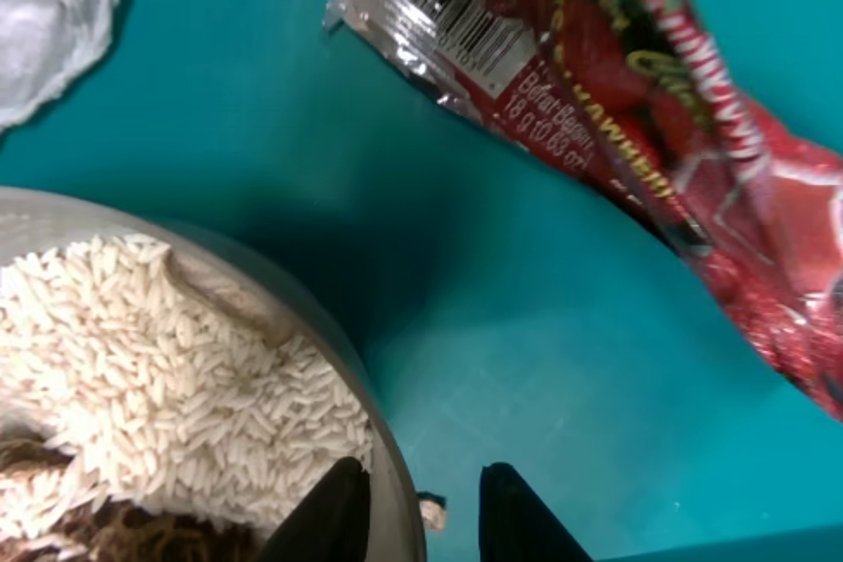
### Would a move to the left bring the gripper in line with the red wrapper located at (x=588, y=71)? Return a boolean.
False

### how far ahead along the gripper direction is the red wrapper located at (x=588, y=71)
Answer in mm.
The red wrapper located at (x=588, y=71): 16 mm.

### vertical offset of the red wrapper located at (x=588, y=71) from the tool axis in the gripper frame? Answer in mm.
Move 65 mm up.

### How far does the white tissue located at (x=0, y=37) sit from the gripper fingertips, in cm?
Estimated at 11.1 cm.

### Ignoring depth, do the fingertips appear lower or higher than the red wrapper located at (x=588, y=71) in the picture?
The fingertips are lower in the picture.

